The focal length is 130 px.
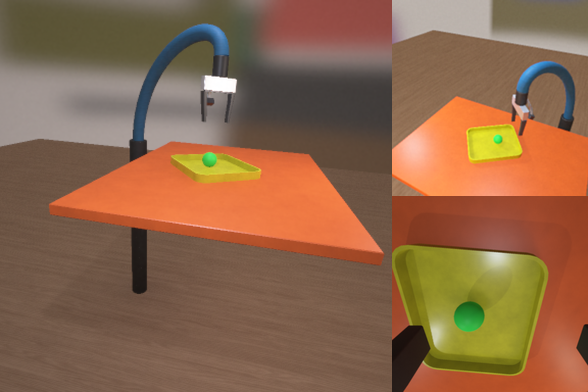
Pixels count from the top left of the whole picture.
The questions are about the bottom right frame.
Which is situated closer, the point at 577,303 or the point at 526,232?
the point at 526,232

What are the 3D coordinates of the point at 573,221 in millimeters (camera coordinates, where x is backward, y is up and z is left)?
(-183, 111, -127)

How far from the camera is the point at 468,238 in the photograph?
212mm

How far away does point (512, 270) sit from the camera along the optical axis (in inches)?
8.82

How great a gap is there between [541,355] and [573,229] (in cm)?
28.9

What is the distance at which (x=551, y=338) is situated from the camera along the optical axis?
11.36 inches

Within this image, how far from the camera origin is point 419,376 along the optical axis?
16.09 inches

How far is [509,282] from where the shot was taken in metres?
0.235

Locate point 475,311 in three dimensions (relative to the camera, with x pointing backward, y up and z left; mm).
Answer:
(-222, -30, 25)

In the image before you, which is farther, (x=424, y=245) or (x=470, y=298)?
(x=470, y=298)

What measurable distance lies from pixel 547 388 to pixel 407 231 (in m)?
0.531

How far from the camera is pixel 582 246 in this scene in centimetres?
19.6

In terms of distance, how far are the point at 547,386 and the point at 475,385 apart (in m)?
0.224

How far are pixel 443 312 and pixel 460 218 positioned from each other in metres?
0.186

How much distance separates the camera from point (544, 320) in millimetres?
267

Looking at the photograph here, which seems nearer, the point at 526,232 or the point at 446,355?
the point at 526,232

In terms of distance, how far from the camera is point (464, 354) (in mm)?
338
